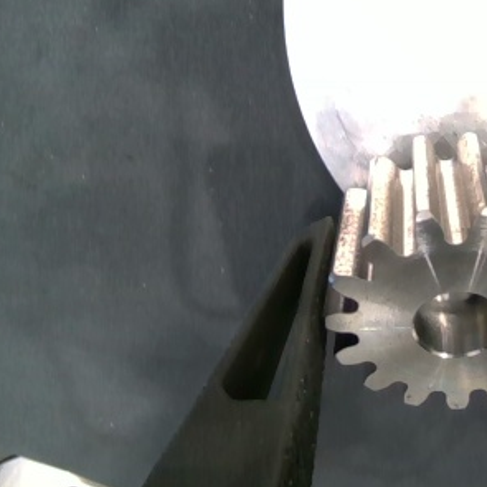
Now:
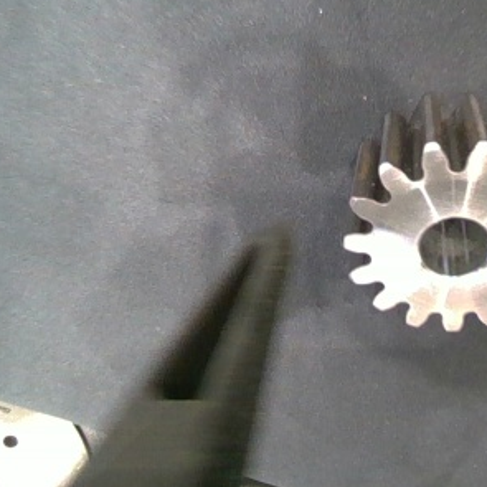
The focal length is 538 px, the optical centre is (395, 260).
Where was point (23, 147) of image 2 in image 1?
[379, 415]
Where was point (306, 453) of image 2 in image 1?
out of view
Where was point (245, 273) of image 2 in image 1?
on the gripper
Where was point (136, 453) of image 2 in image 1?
on the gripper
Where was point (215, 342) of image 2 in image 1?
on the gripper
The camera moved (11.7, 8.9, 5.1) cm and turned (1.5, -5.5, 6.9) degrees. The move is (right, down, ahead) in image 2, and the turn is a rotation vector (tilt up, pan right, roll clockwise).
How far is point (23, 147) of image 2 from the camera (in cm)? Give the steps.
Match in image 1: (379, 415)
Lens distortion: small
Without the rotation = (379, 415) rotated by (-1.5, 5.5, -6.9) degrees = (450, 429)
Shift in x = 450 - 23 = 427 px
Pixels from centre = 450 - 395 = 55 px
Depth = (focal length * move right - pixels from centre * move ahead) / shift = (538 * 11.7 - 55 * 5.1) / 427 = (6294.6 - 280.5) / 427 = 6014.1 / 427 = 14.1 cm
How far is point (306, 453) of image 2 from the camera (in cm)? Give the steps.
Match in image 1: out of view, so can't triangulate
Depth by eye ~ 21.2 cm
